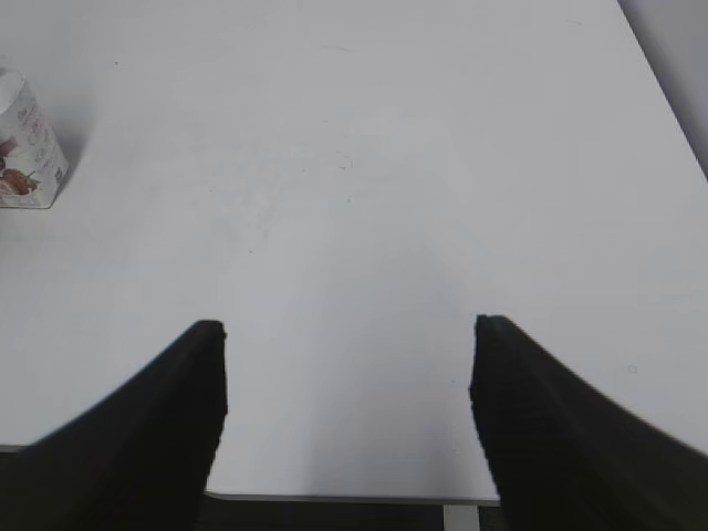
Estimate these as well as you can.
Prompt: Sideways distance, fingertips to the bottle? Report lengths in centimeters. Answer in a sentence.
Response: I'd say 23.6 centimetres left.

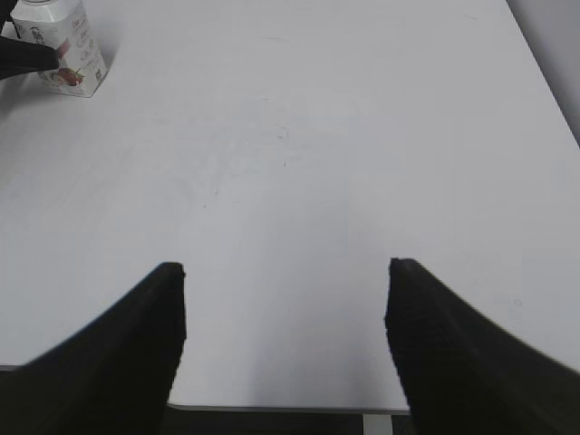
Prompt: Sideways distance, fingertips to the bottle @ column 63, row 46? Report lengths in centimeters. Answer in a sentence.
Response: I'd say 21.1 centimetres left.

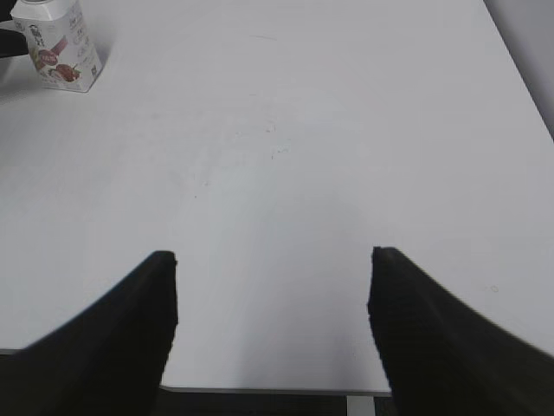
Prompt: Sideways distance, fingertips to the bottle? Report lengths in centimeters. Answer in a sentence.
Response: I'd say 21.5 centimetres left.

